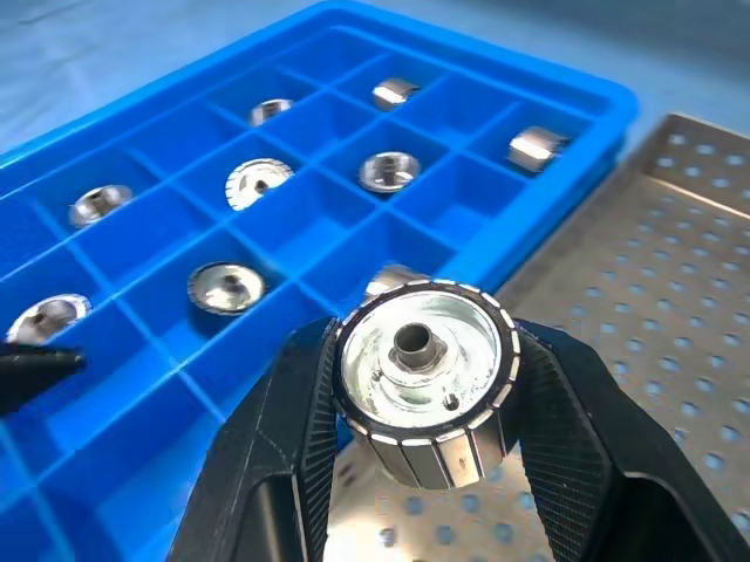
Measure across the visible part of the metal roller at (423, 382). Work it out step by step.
Real size ≈ 4.0 cm
Edge pixels: (407, 484), (440, 280)
Size in the image = √((440 - 407)² + (484 - 280)²) = 207 px
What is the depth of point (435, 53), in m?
0.289
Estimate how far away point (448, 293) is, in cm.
9.3
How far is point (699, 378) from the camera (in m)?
0.200
